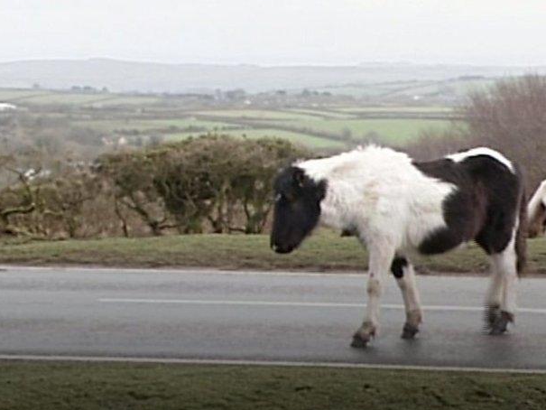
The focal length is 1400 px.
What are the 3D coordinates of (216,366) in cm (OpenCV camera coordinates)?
(-38, 106, 926)

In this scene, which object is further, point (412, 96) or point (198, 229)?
point (412, 96)

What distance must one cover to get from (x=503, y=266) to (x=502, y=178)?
688 millimetres

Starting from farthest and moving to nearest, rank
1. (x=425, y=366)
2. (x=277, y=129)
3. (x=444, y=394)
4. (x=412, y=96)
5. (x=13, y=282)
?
(x=412, y=96) → (x=277, y=129) → (x=13, y=282) → (x=425, y=366) → (x=444, y=394)

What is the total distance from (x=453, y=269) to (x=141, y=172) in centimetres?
752

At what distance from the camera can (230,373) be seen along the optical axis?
8.43 m

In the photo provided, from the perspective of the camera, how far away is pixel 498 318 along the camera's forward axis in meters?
10.9

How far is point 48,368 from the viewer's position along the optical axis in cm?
886

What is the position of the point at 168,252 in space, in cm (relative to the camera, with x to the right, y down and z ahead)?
(-118, 54, 1590)

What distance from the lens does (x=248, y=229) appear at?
21.5m

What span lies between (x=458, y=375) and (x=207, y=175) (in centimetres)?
1329

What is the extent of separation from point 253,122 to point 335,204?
17105 mm

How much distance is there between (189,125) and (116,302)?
14.4 meters

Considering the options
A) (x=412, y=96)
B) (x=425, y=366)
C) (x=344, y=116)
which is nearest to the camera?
(x=425, y=366)

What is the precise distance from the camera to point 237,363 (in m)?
9.64

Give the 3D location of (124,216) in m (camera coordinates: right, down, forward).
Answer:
(-2.27, 0.17, 21.42)

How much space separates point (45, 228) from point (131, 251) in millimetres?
5324

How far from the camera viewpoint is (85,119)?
2990 cm

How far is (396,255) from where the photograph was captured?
10484 mm

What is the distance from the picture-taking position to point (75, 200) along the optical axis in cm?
2102

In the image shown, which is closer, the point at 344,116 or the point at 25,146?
the point at 25,146

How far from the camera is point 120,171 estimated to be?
69.1 feet

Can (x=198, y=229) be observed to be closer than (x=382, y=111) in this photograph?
Yes
